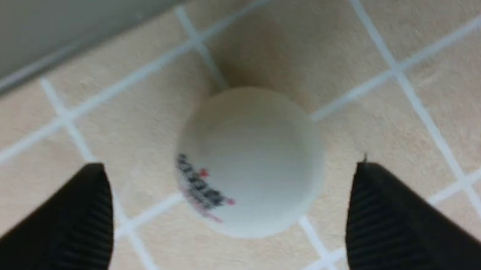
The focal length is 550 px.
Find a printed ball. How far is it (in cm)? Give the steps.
Pixel: (249, 164)
Edges: (198, 109), (303, 214)
Size in pixels = sqrt((303 - 198)^2 + (214 - 109)^2) = 148 px
Real size ≈ 3.6 cm
Distance from the camera = focal length * real size / size in pixels = 550 * 3.6 / 148 = 13.4 cm
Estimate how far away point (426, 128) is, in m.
0.159
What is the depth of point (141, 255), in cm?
16.5
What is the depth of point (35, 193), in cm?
16.7
